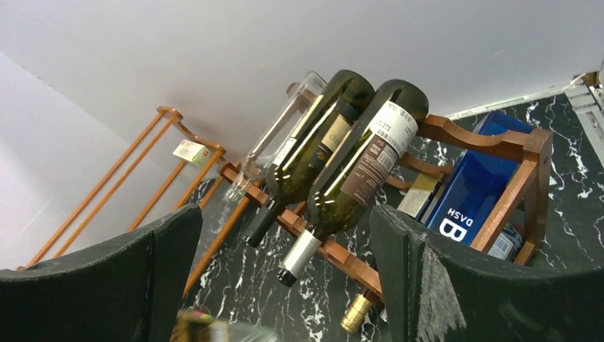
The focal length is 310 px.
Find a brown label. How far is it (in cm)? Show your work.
Location: (370, 172)
Edge pixels: (354, 197), (387, 145)
Size in pixels = sqrt((387 - 354)**2 + (197 - 145)**2) = 62 px
Actual size ~ 7.5 cm
Depth = focal length * actual size / size in pixels = 310 * 7.5 / 62 = 37.5 cm
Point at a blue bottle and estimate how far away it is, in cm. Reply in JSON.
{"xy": [483, 172], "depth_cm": 39.2}
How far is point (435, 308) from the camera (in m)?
0.082
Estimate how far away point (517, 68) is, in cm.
61.3
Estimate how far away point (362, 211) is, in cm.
37.5
